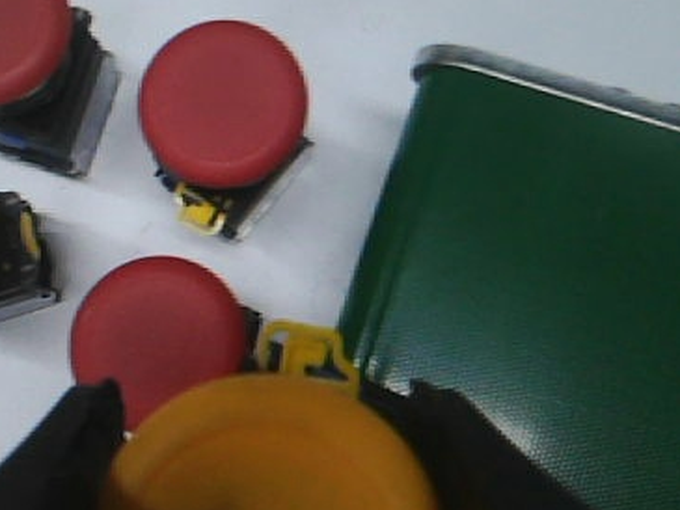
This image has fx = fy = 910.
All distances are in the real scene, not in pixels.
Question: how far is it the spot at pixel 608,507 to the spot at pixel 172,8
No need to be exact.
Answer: 19 cm

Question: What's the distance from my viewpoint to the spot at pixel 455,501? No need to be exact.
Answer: 10 cm

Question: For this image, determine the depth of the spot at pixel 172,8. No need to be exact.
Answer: 28 cm

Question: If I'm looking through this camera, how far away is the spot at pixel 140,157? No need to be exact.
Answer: 27 cm

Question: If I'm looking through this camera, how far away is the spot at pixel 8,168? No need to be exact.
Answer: 27 cm

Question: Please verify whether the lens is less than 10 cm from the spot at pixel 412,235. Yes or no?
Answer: no

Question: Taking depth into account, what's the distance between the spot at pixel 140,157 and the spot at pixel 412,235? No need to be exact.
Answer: 11 cm

